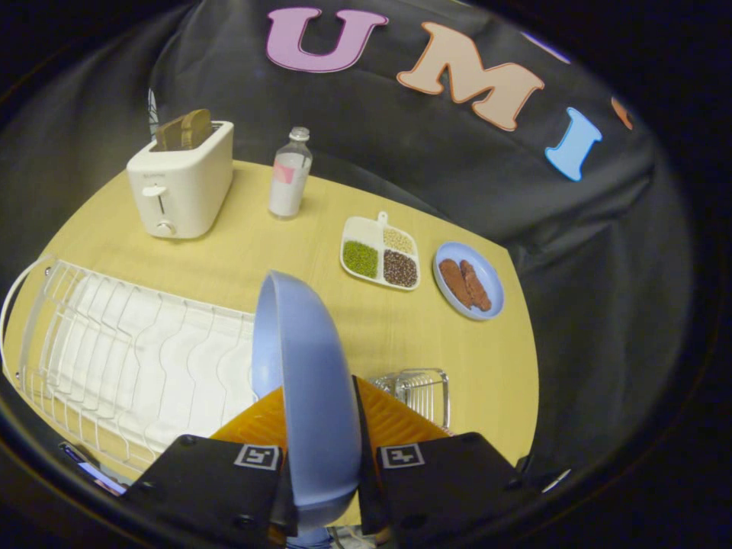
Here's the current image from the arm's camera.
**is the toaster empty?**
No, there's bread in it.

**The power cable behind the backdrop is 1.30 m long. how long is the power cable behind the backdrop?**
The power cable is 1.30 m long.

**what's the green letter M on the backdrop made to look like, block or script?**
The M is peach/tan rather than green, and it's a chunky block letter.

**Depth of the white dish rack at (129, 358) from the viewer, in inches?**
7.6 inches.

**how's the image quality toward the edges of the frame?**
The edges fall off into a dark vignette with strong fisheye distortion.

